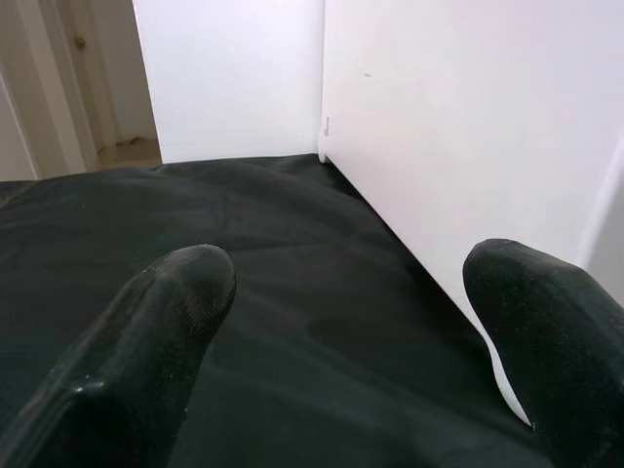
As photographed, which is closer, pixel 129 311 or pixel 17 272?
pixel 129 311

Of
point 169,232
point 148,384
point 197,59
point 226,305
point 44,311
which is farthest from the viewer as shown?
point 197,59

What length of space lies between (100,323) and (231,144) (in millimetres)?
589

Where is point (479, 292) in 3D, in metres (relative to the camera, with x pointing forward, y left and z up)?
(0.094, -0.039, -0.014)

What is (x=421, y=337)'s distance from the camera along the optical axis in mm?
254

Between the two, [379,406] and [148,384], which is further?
[379,406]

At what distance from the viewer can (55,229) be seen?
411mm

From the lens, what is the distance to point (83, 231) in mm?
404

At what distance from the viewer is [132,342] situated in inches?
2.41

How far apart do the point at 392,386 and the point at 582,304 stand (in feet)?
0.551

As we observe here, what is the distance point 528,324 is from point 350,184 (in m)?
0.453

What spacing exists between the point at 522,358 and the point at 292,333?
19.2 cm

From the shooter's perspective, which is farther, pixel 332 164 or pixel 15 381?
pixel 332 164

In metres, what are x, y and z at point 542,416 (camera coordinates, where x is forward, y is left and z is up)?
(0.072, -0.042, -0.033)

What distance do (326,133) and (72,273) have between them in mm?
379

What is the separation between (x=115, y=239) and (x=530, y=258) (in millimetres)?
388

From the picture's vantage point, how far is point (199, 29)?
54.6 centimetres

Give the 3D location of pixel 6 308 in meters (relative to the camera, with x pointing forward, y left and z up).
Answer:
(0.287, 0.225, -0.054)

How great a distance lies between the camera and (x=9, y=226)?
1.385 ft

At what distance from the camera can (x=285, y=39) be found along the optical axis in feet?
1.880

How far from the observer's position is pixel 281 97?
0.614 meters

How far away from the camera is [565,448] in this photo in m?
0.067

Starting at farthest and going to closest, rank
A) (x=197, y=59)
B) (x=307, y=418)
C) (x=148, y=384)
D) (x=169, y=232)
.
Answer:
(x=197, y=59) > (x=169, y=232) > (x=307, y=418) > (x=148, y=384)
